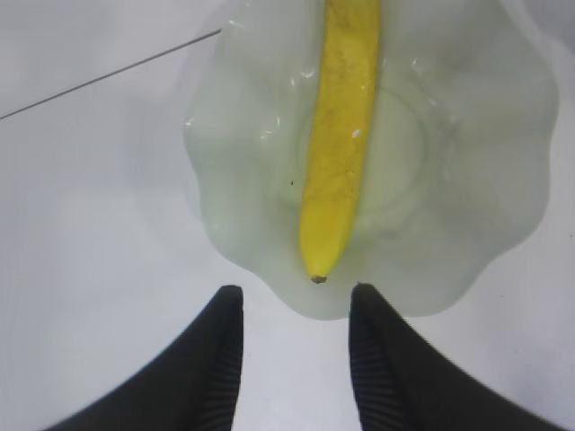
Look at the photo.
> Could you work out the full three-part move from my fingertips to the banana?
To touch the banana, the robot must shift its gripper 28mm to the right, 10mm up and 178mm forward.
